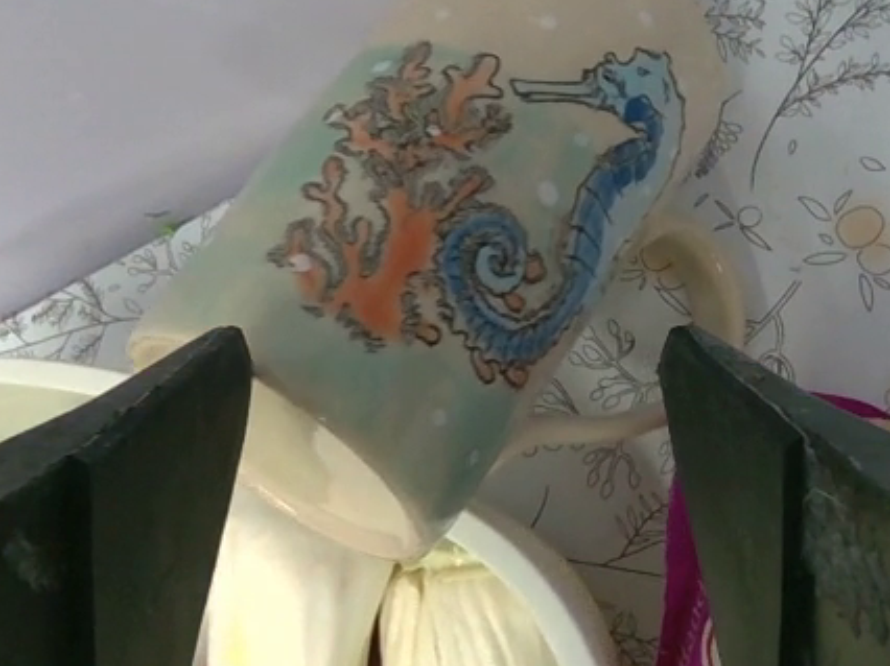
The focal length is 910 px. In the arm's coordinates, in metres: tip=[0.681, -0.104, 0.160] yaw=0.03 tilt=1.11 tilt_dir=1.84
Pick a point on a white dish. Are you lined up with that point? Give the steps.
White dish: at (531, 585)
Where the gripper would land, going straight down: (518, 354)
Offset right in the image ≈ -0.013 m
Offset up in the image ≈ -0.050 m
Image right, in the arm's axes = (cos(yaw), sin(yaw)) = (cos(0.03), sin(0.03)) = (1.000, 0.030)
Image up, in the arm's axes = (-sin(yaw), cos(yaw)) = (-0.030, 1.000)
Move = offset right × image right + offset up × image up = -0.013 × (1.000, 0.030) + (-0.050) × (-0.030, 1.000) = (-0.011, -0.050) m
New position = tip + move = (0.681, -0.104) + (-0.011, -0.050) = (0.670, -0.154) m
Distance to move = √((-0.011)² + (-0.050)²) = 0.051 m
Lined up (within 0.02 m)? 0.051 ≥ 0.02, so no
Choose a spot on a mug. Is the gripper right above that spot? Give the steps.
Mug: at (485, 226)
Where the gripper would land, going straight down: (518, 354)
Offset right in the image ≈ -0.005 m
Offset up in the image ≈ 0.025 m
Image right, in the arm's axes = (cos(yaw), sin(yaw)) = (cos(0.03), sin(0.03)) = (1.000, 0.030)
Image up, in the arm's axes = (-sin(yaw), cos(yaw)) = (-0.030, 1.000)
Move = offset right × image right + offset up × image up = -0.005 × (1.000, 0.030) + 0.025 × (-0.030, 1.000) = (-0.006, 0.025) m
New position = tip + move = (0.681, -0.104) + (-0.006, 0.025) = (0.675, -0.079) m
Distance to move = √((-0.006)² + 0.025²) = 0.026 m
Lined up (within 0.02 m)? 0.026 ≥ 0.02, so no
